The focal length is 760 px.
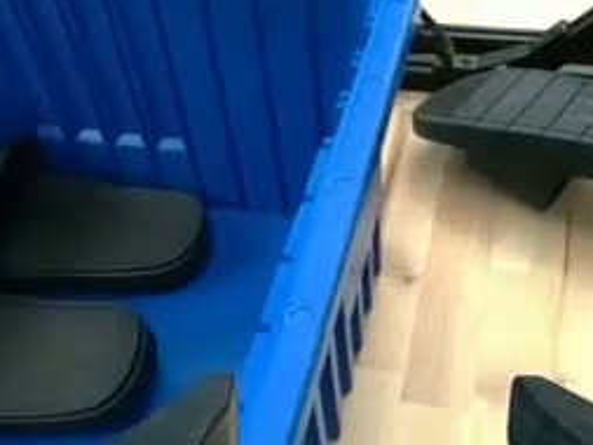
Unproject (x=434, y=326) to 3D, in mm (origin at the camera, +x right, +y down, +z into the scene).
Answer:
(90, 68, 488)

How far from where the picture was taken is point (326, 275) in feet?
0.89

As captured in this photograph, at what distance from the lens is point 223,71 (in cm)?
49.3

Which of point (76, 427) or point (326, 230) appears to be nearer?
point (326, 230)

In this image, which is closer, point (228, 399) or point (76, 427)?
point (228, 399)

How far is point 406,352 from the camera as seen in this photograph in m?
0.48

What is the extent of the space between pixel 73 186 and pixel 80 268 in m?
0.08

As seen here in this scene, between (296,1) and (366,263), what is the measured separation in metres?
0.16

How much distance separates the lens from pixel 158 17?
0.48 m

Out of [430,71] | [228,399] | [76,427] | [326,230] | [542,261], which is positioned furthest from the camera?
[430,71]

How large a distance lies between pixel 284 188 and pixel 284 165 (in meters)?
0.02

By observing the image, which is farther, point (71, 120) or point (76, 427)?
point (71, 120)

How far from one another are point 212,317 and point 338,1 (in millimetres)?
215

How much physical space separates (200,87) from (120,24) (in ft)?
0.21

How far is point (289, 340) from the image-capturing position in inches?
9.82

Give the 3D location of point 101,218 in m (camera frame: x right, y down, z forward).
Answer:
(-0.138, -0.002, 0.543)

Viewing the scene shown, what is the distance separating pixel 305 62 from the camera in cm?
47.2

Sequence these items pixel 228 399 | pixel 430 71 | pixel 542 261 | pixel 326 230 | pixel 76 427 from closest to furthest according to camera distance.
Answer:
pixel 228 399 → pixel 326 230 → pixel 76 427 → pixel 542 261 → pixel 430 71

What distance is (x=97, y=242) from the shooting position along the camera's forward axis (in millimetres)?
527

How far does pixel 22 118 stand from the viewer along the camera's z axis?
0.56m

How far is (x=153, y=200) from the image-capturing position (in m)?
0.55

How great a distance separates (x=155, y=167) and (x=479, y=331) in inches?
10.23

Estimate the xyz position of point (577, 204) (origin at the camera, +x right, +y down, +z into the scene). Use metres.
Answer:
(0.205, -0.012, 0.550)
